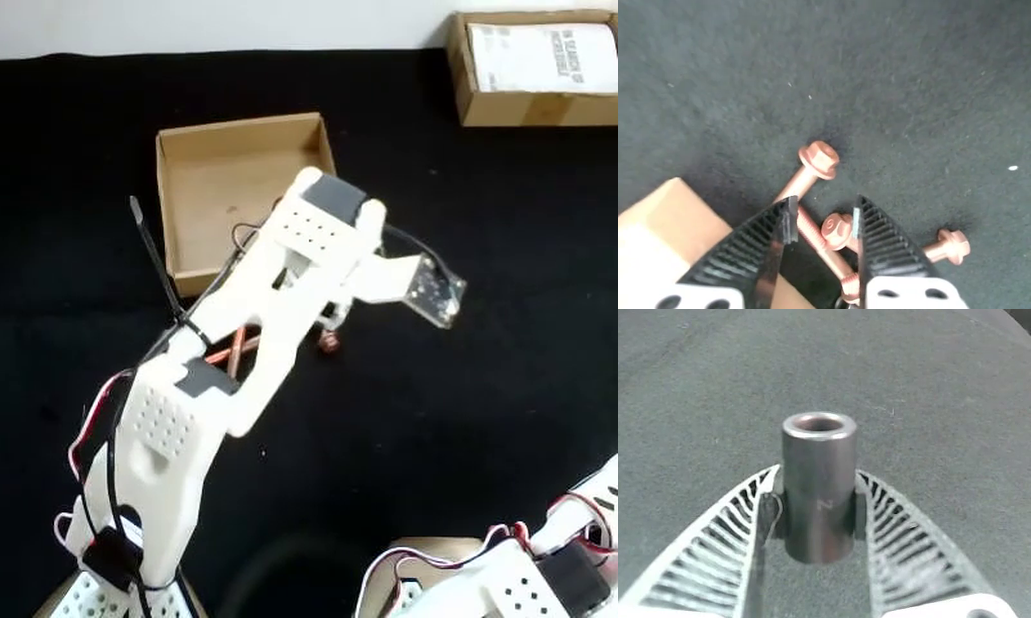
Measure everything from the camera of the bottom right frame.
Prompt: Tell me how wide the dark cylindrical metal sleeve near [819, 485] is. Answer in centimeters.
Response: Approx. 1.8 centimeters.

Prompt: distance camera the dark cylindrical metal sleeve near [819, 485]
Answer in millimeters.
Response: Approx. 115 millimeters.

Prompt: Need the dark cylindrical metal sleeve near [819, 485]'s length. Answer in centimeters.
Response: Approx. 4.0 centimeters.

